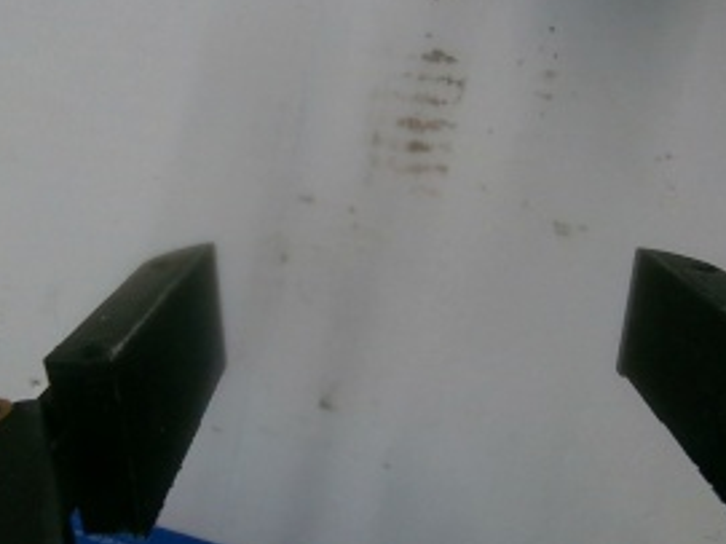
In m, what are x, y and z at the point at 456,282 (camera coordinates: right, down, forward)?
(0.046, 0.005, 0.286)

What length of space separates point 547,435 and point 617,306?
0.07 m

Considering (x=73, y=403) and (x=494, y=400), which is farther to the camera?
(x=494, y=400)

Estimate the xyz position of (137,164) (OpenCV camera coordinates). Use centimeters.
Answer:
(-11.6, -5.5, 29.9)

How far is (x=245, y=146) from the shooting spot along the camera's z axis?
294 mm

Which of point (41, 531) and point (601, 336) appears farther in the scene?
point (601, 336)

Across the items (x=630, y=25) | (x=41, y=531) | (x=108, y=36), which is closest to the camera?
(x=41, y=531)

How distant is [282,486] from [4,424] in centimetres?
24.9

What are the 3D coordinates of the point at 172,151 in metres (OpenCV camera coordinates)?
(-0.097, -0.062, 0.298)

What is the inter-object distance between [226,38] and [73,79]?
0.276ft

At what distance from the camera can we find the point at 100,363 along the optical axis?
66mm

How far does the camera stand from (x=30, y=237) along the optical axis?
1.002 feet

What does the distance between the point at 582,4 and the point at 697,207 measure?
0.369 ft

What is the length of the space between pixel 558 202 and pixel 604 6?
3.81 inches

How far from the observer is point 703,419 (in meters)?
0.08

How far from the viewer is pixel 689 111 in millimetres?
274

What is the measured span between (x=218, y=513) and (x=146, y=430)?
0.825ft

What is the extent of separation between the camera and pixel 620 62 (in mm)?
277

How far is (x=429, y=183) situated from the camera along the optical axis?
286mm

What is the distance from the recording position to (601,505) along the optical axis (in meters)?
0.28

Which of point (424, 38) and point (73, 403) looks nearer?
point (73, 403)

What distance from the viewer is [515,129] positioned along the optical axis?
0.28m

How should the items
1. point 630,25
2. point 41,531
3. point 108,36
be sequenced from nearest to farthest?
point 41,531 < point 630,25 < point 108,36
